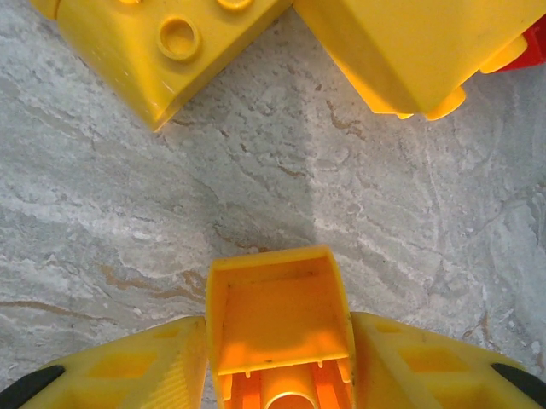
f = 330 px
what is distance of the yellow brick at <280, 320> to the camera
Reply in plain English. The yellow brick at <280, 320> appears at a camera distance of 8.9 cm.
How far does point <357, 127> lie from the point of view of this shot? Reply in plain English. Point <357, 127> is at a depth of 10.1 cm.
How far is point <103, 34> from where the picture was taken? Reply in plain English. In this image, the depth of point <103, 34> is roughly 7.4 cm.
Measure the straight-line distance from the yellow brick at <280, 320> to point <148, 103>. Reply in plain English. The estimated distance from point <148, 103> to the yellow brick at <280, 320> is 6.5 cm.
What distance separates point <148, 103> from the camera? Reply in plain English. Seen from the camera, point <148, 103> lies at a depth of 8.0 cm.
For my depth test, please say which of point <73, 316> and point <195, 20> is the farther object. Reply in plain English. In this photo, of point <73, 316> and point <195, 20>, the more distant one is point <73, 316>.
